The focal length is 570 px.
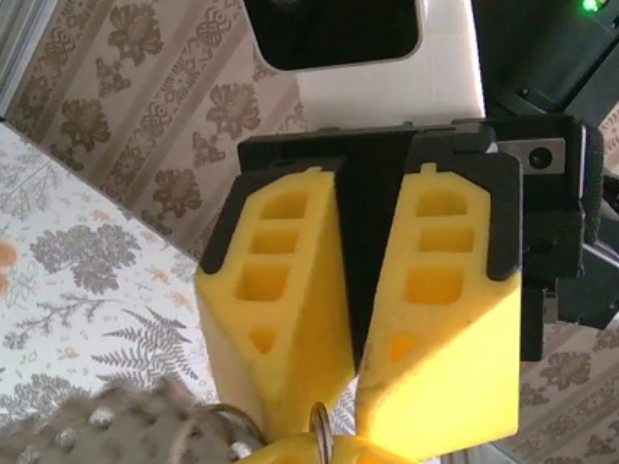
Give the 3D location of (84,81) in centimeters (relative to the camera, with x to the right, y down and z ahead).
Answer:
(-27.4, -18.3, 69.5)

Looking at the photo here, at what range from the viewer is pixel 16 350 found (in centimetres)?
44.7

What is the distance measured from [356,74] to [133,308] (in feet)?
1.53

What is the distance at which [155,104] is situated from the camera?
694mm

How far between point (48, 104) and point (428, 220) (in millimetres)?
713

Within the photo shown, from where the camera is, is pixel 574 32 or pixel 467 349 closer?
pixel 467 349

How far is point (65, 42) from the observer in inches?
26.73

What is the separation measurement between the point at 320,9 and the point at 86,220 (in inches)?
21.21

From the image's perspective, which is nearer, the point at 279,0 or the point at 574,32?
the point at 279,0

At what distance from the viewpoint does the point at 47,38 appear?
2.229ft

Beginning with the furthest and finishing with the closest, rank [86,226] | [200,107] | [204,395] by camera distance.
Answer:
[200,107], [86,226], [204,395]

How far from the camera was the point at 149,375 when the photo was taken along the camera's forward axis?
0.51 metres

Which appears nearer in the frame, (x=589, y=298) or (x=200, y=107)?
(x=589, y=298)

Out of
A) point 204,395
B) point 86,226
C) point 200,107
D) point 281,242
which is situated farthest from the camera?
point 200,107

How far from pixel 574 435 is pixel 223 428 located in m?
0.86

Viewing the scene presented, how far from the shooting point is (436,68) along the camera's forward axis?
148mm

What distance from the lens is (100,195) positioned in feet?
2.18

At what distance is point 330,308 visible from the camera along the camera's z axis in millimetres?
127

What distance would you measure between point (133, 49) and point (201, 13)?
0.10m

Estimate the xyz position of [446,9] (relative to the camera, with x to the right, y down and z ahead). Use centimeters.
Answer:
(3.3, -5.3, 13.6)

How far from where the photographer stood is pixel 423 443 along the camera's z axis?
0.10 metres

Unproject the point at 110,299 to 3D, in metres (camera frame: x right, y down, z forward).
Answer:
(-0.195, 0.067, 0.553)

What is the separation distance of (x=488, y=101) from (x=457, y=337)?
13.6cm
